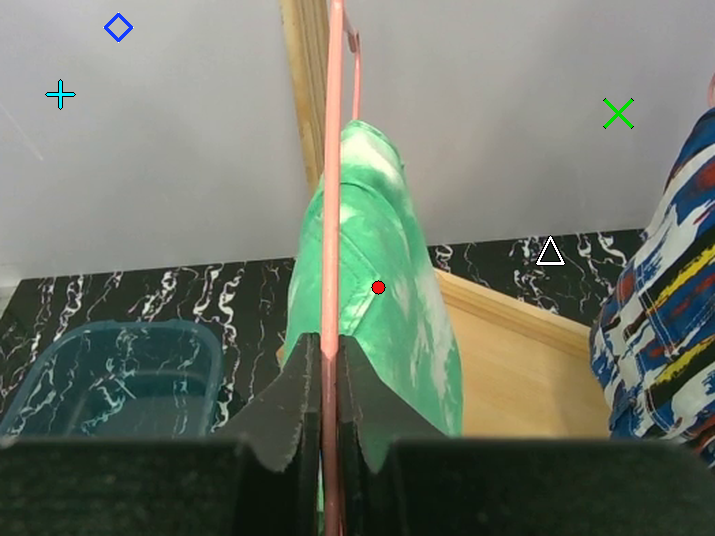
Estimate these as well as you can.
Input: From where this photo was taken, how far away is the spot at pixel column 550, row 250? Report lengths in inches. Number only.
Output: 33.7
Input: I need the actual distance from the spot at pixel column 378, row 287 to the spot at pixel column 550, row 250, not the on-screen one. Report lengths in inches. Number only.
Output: 26.8
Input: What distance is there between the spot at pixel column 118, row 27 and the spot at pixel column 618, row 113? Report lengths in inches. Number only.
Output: 25.1
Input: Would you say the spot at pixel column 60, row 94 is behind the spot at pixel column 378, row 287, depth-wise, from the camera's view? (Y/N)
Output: Y
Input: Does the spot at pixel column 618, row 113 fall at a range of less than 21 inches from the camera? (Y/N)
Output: N
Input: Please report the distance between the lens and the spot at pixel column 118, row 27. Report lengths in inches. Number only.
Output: 23.8
